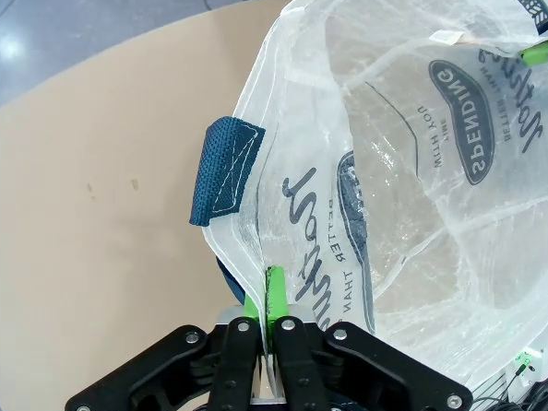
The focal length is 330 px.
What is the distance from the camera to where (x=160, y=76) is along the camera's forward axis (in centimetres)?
38.4

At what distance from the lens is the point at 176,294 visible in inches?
14.65

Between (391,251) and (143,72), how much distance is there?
37.9 centimetres

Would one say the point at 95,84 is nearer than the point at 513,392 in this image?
Yes

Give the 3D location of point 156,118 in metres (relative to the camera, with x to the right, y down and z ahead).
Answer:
(-0.143, -0.106, 0.381)

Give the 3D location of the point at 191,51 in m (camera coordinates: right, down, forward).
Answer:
(-0.107, -0.200, 0.393)

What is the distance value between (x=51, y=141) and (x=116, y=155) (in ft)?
0.32

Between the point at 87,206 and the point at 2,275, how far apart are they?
0.17m

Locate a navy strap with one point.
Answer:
(224, 170)

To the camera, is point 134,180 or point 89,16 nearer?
point 134,180

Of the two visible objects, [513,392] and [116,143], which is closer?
[116,143]

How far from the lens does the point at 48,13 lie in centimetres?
116.9

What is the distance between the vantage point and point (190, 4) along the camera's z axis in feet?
4.27

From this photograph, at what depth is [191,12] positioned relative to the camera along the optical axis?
130.2 cm

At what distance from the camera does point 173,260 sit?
1.228 ft

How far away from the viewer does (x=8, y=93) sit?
1122mm

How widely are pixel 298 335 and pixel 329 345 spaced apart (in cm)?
1.0

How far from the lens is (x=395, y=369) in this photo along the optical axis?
0.09m
